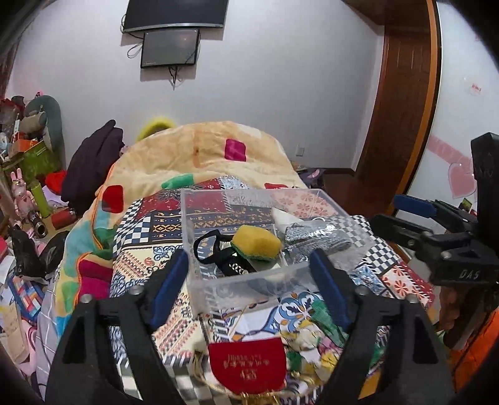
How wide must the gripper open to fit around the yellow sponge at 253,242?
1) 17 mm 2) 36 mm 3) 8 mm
2

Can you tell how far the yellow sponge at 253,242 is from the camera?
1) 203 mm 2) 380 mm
1

